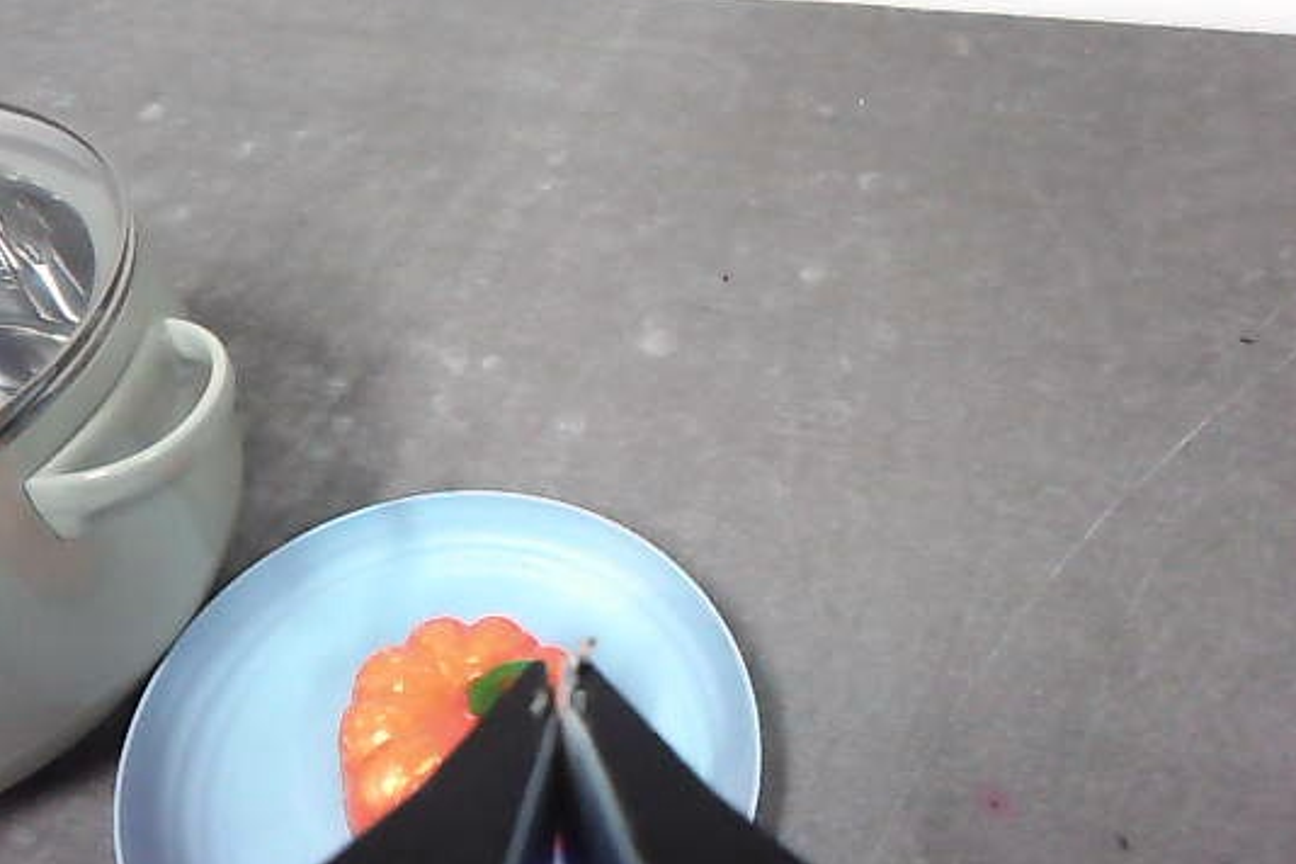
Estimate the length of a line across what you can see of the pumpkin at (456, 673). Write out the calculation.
Actual size ≈ 6.6 cm
Edge pixels: (340, 762), (522, 624)
Size in the image = √((522 − 340)² + (762 − 624)²) = 228 px
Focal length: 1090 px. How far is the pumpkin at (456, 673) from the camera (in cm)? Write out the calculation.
Distance = focal length × actual size / size in the image = 1090 × 6.6 / 228 = 31.6 cm
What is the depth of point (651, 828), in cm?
8.8
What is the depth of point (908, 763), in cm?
35.4
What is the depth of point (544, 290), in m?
0.528
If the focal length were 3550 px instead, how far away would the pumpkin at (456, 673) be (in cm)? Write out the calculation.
Distance = focal length × actual size / size in the image = 3550 × 6.6 / 228 = 102.8 cm
